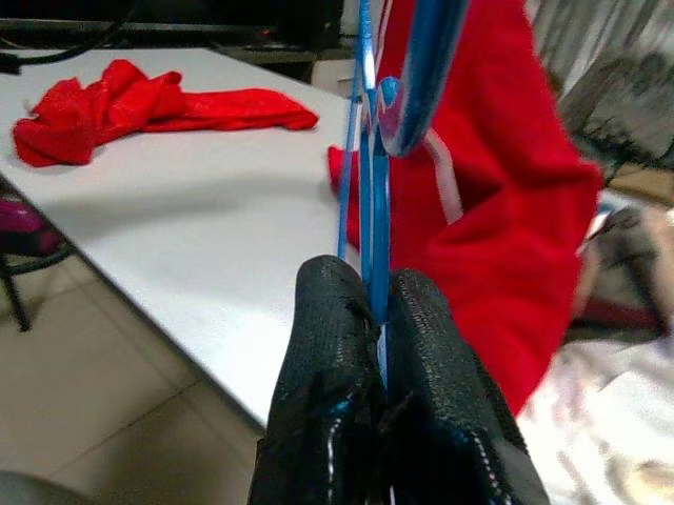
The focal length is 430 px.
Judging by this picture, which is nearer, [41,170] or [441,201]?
[441,201]

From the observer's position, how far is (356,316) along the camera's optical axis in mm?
71

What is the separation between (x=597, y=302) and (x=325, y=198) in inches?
11.84

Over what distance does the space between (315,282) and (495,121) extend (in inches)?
9.74

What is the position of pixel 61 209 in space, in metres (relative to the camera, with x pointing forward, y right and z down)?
(0.395, -0.259, -0.037)

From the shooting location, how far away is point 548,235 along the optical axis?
28.0 cm

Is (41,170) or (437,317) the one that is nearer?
(437,317)

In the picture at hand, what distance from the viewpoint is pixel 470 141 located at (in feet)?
0.954

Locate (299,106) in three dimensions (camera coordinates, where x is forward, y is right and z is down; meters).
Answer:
(0.767, -0.072, -0.258)

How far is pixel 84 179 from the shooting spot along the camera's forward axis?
447 millimetres

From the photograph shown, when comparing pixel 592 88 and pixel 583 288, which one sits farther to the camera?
pixel 592 88

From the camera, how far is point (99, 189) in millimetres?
434

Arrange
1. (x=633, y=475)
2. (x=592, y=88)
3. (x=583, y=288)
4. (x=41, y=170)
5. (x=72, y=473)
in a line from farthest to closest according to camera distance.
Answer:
(x=592, y=88), (x=72, y=473), (x=41, y=170), (x=583, y=288), (x=633, y=475)

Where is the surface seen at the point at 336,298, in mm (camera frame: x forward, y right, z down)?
(75, 0, 9)

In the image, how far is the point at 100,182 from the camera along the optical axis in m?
0.449

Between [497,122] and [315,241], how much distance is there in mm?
199

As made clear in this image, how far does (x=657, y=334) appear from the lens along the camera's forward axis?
0.878ft

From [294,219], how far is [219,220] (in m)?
0.075

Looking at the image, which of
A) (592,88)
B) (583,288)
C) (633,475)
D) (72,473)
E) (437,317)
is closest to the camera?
(437,317)

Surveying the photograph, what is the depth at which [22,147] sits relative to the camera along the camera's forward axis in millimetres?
460

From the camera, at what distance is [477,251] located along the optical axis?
27.6cm

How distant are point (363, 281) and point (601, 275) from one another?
0.860 feet

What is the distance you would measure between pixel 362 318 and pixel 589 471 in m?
0.230
